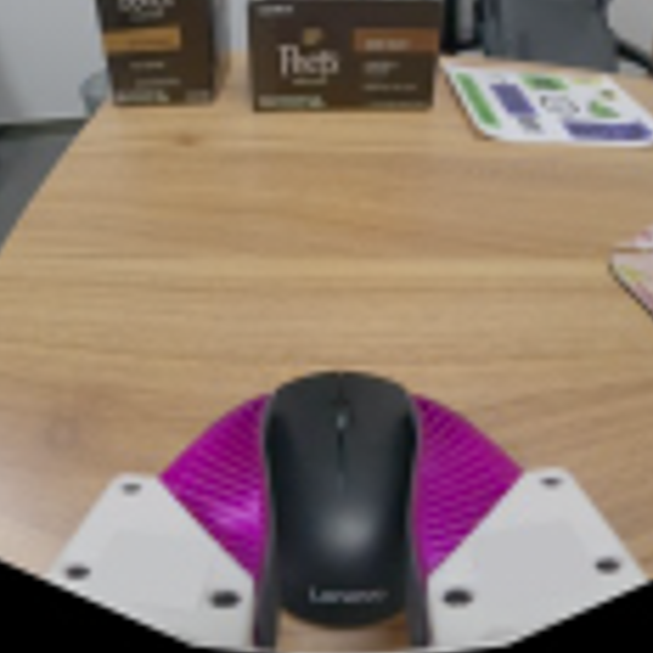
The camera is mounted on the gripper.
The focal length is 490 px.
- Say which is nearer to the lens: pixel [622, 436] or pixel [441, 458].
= pixel [441, 458]
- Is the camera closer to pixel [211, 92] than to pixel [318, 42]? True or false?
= False.
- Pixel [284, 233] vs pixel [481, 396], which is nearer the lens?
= pixel [481, 396]
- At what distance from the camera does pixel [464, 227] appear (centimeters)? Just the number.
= 28.3
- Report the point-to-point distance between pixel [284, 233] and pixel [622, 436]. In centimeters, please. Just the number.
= 21.3
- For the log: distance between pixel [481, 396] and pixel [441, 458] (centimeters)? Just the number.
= 10.6
